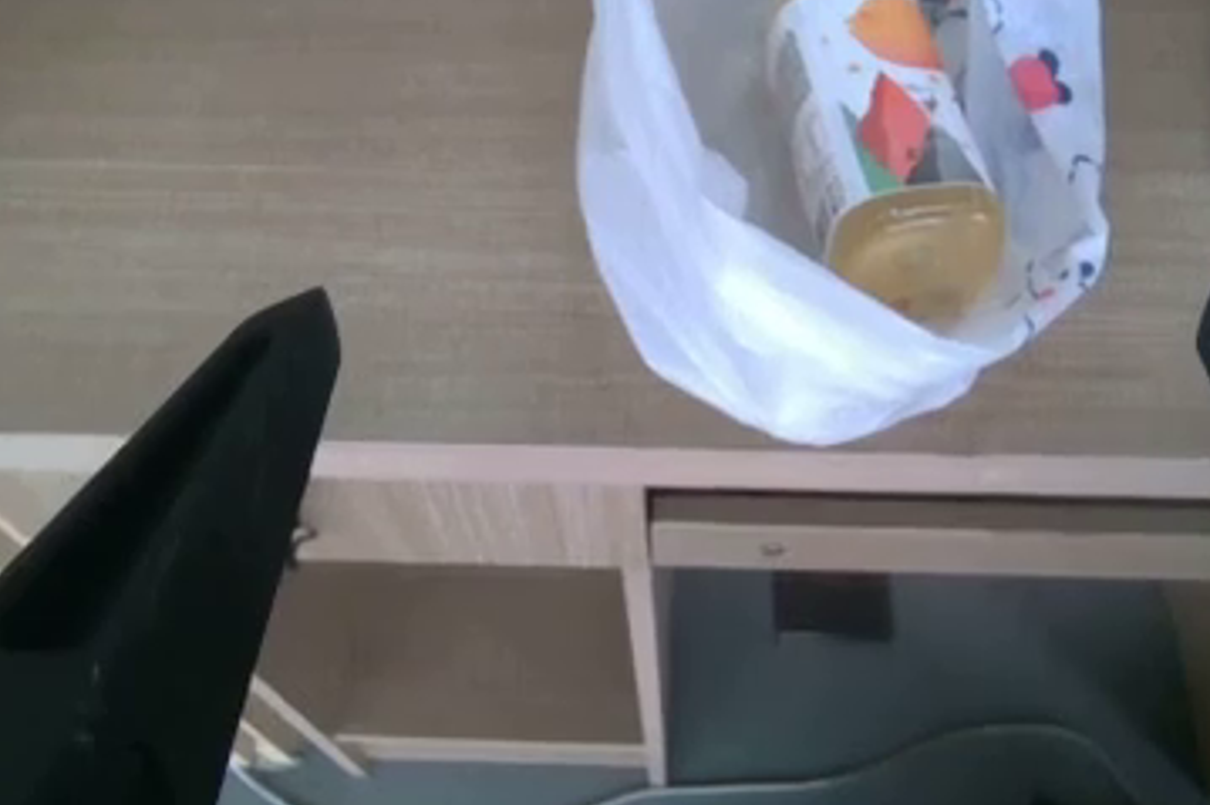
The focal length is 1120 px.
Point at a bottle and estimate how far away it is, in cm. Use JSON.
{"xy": [904, 203], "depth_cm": 38.1}
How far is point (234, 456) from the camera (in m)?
0.10
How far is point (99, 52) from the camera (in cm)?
51.4
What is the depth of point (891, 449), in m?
0.40
